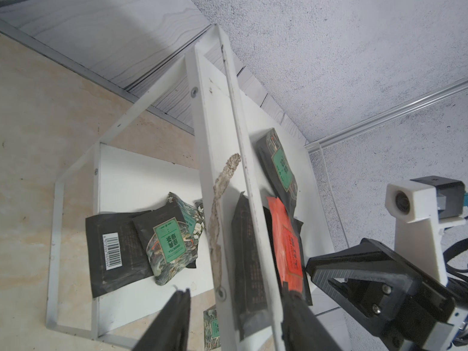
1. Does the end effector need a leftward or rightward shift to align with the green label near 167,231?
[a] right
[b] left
b
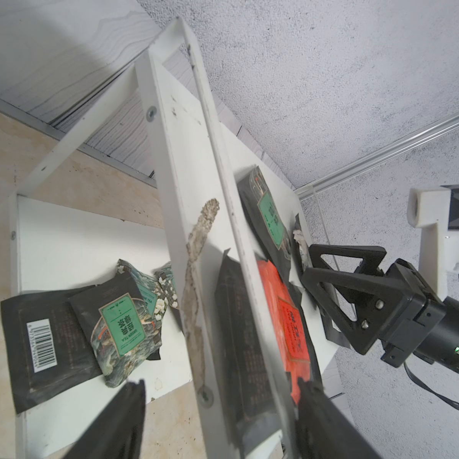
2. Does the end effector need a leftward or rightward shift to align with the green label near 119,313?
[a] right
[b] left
b
